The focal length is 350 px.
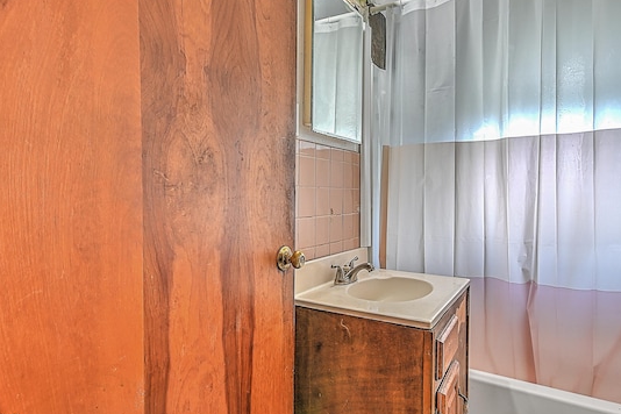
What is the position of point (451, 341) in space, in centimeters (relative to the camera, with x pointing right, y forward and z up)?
(44, 106, -42)

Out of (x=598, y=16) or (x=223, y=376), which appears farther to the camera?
(x=598, y=16)

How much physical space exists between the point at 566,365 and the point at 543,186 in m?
0.69

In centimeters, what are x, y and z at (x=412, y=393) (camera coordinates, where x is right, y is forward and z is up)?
(27, 90, -48)

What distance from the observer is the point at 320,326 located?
1061mm

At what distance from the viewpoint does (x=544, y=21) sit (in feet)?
4.09

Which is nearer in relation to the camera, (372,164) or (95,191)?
(95,191)

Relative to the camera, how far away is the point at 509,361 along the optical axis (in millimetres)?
1401

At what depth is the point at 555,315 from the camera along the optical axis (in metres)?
1.30

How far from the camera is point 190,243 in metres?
0.62

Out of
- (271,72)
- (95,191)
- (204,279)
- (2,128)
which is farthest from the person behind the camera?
(271,72)

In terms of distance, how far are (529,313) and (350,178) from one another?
2.98ft

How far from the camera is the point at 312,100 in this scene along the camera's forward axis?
1279 mm

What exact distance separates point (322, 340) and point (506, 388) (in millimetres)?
861

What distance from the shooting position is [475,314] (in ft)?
4.81

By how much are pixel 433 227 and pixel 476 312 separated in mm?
401

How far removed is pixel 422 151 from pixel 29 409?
4.84 ft

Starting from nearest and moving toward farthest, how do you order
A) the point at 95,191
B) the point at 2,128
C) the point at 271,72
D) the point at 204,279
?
the point at 2,128, the point at 95,191, the point at 204,279, the point at 271,72

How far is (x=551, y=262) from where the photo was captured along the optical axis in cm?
128

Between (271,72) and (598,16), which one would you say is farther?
(598,16)

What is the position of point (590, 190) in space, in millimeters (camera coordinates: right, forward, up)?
(1015, 1193, 62)

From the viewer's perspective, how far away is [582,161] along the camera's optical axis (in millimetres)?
1202

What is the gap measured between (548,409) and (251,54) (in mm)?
1580
